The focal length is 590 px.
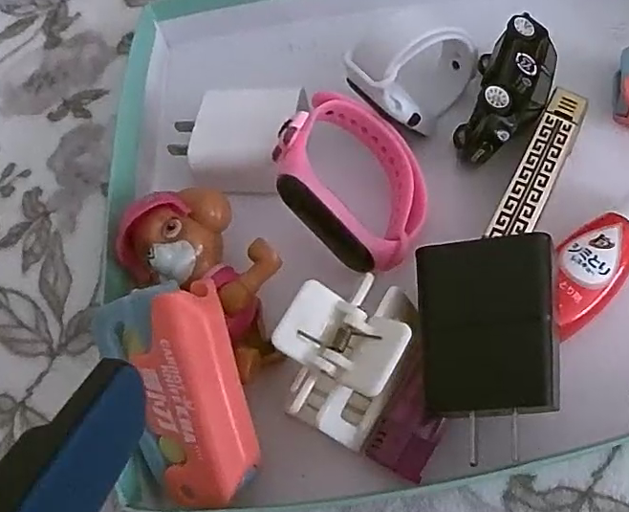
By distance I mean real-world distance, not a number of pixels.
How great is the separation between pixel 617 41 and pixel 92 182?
0.267m

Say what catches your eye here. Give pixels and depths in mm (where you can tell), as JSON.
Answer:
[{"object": "white folding plug", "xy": [345, 350], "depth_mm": 169}, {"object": "orange case", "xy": [197, 397], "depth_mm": 166}, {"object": "pink watch band", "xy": [356, 188]}, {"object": "white charger", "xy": [239, 141], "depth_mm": 223}, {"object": "black toy car", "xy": [508, 86], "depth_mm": 212}, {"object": "red tube", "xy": [598, 273], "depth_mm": 185}]

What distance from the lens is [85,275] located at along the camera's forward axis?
243 mm

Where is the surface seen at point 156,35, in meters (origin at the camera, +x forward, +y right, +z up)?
(0.277, -0.083, 0.109)

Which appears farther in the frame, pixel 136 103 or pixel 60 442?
pixel 136 103

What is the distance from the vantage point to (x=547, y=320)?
0.513ft

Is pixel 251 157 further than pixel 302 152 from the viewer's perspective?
Yes

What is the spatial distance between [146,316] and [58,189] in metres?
0.131

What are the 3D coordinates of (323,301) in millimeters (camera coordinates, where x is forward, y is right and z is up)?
(173, 3, -14)

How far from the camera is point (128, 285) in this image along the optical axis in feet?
0.690

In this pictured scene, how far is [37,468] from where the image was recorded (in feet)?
0.245

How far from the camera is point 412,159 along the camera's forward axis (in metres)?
0.218

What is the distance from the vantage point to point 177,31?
283 millimetres

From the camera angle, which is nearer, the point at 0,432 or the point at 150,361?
the point at 150,361

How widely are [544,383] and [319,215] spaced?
0.093 m

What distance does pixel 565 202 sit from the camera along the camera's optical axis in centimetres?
22.1

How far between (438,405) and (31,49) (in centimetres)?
30.8

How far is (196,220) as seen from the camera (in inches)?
8.07
